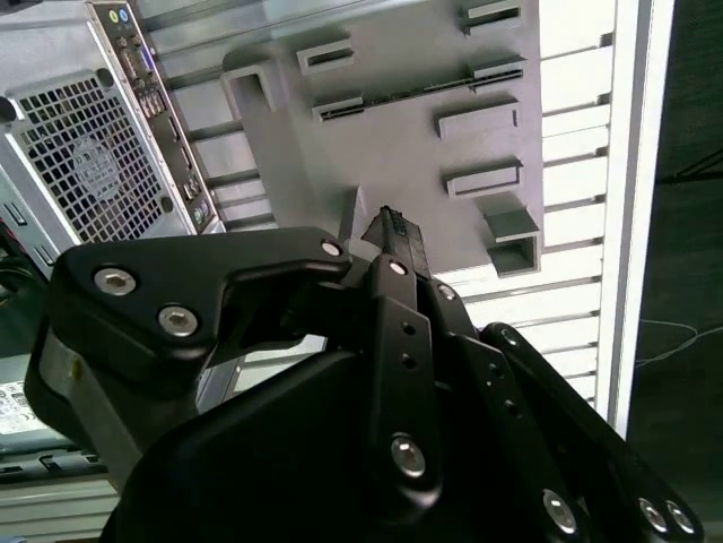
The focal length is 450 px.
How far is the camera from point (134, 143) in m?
0.275

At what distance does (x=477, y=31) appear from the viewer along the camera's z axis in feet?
0.910

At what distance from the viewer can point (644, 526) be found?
75 millimetres

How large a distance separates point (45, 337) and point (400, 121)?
293 millimetres

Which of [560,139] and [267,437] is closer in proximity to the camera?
[267,437]

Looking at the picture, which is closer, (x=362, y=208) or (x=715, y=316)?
(x=362, y=208)

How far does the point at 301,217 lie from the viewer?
0.376m

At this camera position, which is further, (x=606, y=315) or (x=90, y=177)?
(x=606, y=315)

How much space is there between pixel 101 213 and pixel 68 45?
89 millimetres

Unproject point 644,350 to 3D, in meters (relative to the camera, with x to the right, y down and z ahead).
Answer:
(0.978, 0.280, 1.524)

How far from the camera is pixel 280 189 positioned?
364 mm

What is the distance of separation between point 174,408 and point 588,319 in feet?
1.424

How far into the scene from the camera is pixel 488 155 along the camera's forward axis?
340 mm

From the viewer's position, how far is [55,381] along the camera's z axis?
79mm

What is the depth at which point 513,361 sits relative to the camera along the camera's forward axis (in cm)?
11.2

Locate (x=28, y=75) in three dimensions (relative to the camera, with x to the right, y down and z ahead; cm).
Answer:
(-15.3, -8.9, 20.5)

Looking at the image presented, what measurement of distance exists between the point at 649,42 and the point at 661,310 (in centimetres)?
141.1
